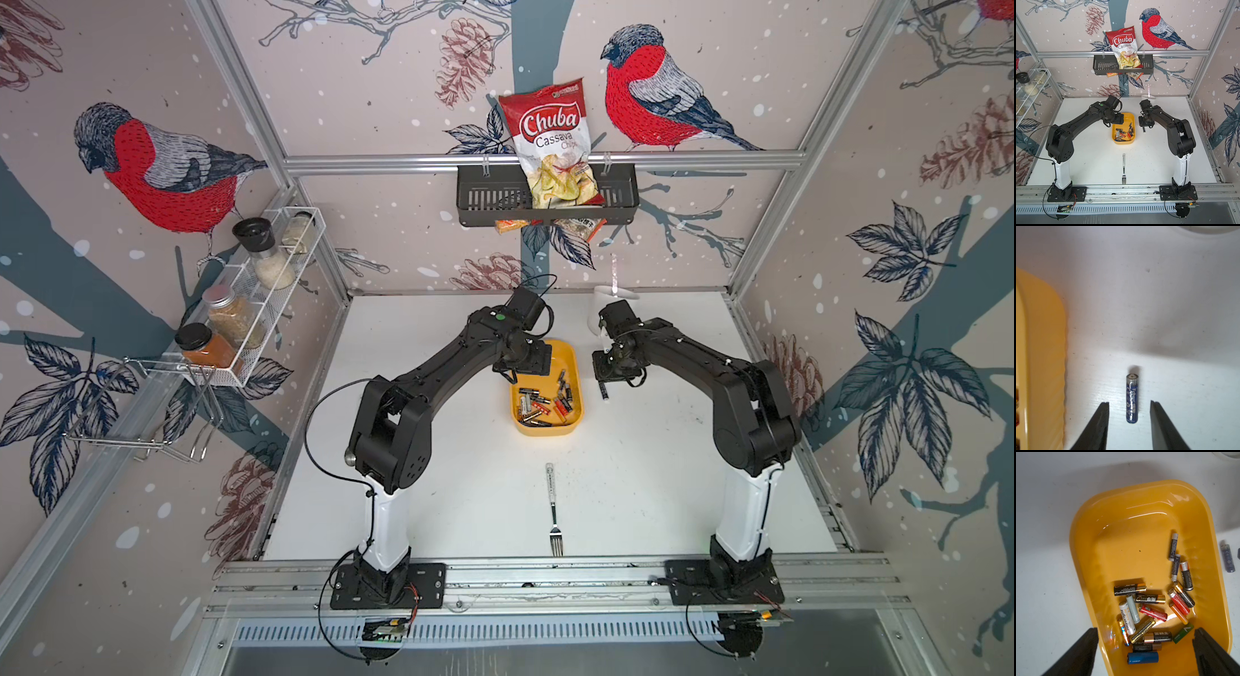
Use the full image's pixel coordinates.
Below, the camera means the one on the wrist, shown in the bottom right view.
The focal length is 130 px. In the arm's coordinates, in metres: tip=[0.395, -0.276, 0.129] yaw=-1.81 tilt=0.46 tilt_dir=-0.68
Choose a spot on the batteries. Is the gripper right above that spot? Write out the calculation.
Batteries: pixel (1151, 612)
Spot straight below the gripper: (1133, 593)
Error right in the image ≈ 0.028 m
Error up in the image ≈ -0.031 m
Image right, in the arm's axes = (cos(yaw), sin(yaw)) = (cos(-1.81), sin(-1.81)) = (-0.237, -0.972)
Image up, in the arm's axes = (-sin(yaw), cos(yaw)) = (0.972, -0.237)
Move = error right × image right + error up × image up = 0.028 × (-0.237, -0.972) + (-0.031) × (0.972, -0.237) = (-0.037, -0.020) m
Goal = tip + move = (0.395, -0.276) + (-0.037, -0.020) = (0.358, -0.296) m
Distance to move = √((-0.037)² + (-0.020)²) = 0.042 m
Lined up (within 0.02 m)? 0.042 ≥ 0.02, so no
